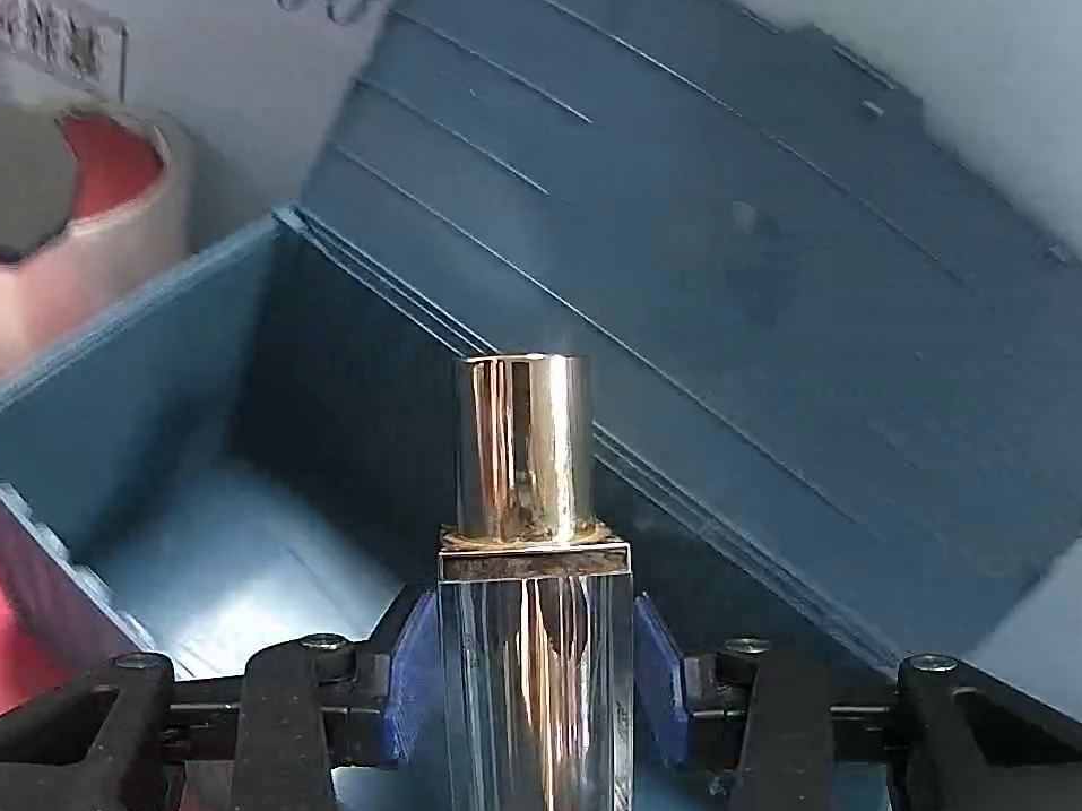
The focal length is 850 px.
**how wide the gold cap at (525, 448) is, in millimetres? Answer in JSON.**
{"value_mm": 23}

**Who's closer to the camera, the gold cap at (525, 448) or the open blue container-style box at (200, 425)? Answer in JSON.**
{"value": "gold cap"}

